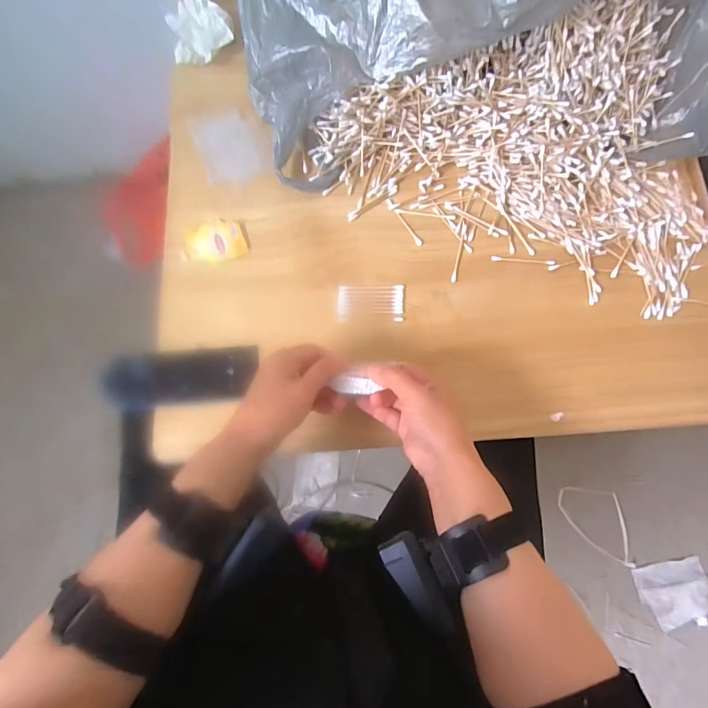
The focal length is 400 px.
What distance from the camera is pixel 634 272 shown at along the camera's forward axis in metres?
0.455

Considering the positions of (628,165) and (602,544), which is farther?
(602,544)

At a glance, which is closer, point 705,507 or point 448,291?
point 448,291

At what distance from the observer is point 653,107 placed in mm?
482

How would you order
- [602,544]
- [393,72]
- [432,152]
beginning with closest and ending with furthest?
[393,72]
[432,152]
[602,544]

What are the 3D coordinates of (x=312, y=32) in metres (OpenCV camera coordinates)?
(-0.046, -0.359, 0.447)

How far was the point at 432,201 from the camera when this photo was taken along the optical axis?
0.484 meters

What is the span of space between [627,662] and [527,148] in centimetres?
99.4

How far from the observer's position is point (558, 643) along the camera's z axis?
243 mm

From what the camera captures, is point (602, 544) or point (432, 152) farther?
point (602, 544)

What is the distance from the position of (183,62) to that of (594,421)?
67.0 cm

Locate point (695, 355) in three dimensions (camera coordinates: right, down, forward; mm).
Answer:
(371, 2, 435)

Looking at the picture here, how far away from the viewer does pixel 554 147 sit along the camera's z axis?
46.1cm

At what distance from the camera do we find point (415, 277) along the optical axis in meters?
0.458

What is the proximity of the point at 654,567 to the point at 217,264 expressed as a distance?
1052mm

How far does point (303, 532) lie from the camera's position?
1.551 ft

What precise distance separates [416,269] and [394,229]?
0.059m

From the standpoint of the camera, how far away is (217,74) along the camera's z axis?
1.782 feet

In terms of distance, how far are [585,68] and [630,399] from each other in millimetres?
385

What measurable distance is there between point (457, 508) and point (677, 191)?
479 mm

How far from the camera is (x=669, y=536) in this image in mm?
871

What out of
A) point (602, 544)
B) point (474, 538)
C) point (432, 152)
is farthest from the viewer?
point (602, 544)

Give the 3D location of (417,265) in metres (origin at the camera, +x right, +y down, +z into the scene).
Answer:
(0.074, -0.103, 0.463)
